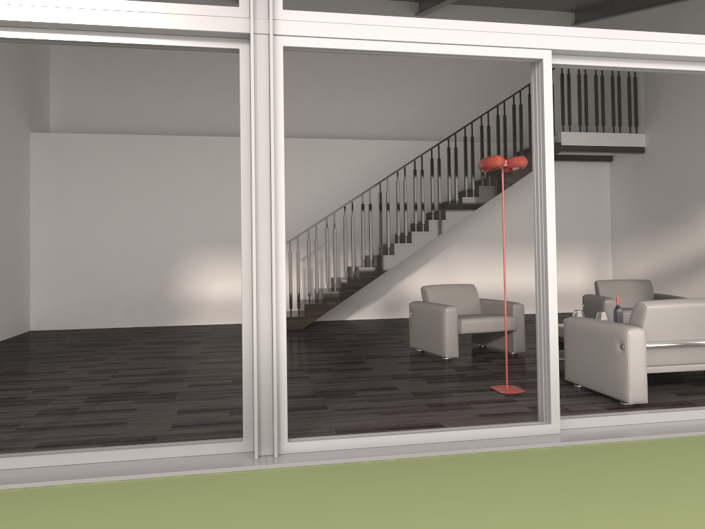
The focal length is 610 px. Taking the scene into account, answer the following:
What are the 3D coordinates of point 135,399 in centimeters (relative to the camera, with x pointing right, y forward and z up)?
(-162, 455, -118)

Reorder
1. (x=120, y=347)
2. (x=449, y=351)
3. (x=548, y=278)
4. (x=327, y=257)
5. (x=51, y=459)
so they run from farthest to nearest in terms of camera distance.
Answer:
(x=327, y=257) → (x=120, y=347) → (x=449, y=351) → (x=548, y=278) → (x=51, y=459)

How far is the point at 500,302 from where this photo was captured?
6520mm

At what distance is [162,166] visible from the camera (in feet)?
31.5

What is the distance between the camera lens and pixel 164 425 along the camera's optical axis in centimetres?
384

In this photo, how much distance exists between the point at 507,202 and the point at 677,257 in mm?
2796

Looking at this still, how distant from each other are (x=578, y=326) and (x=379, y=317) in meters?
5.71

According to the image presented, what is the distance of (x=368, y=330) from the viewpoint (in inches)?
337

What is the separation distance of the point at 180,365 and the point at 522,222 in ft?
22.3

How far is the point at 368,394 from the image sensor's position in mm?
4617

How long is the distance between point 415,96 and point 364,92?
978mm

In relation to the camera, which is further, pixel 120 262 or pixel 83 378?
pixel 120 262

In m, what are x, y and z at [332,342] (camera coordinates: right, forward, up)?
(-0.25, 7.44, -1.24)

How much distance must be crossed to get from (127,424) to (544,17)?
36.5ft

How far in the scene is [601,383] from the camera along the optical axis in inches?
172

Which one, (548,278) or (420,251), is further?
(420,251)

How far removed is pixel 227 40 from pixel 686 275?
8343 millimetres

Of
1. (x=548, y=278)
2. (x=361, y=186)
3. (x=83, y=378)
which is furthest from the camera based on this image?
(x=361, y=186)

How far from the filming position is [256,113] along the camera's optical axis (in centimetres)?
320

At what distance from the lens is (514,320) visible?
20.4 feet

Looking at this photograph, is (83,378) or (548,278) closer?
(548,278)

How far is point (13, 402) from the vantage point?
4.52m

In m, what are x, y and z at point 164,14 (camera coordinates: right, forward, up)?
(-0.96, 3.12, 1.16)
